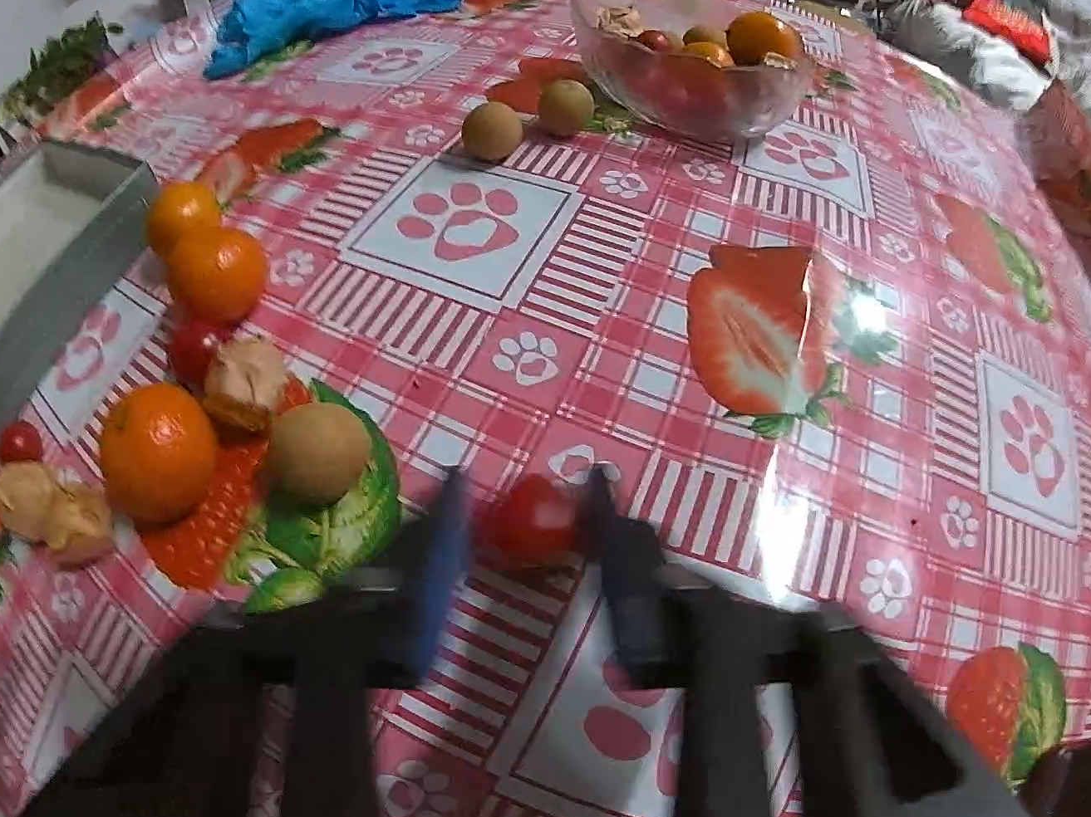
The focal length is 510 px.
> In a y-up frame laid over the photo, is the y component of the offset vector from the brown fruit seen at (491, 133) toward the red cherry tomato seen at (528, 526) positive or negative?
negative
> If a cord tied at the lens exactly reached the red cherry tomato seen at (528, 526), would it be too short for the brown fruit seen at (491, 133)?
yes
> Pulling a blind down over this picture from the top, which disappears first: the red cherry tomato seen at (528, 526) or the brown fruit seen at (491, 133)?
the brown fruit
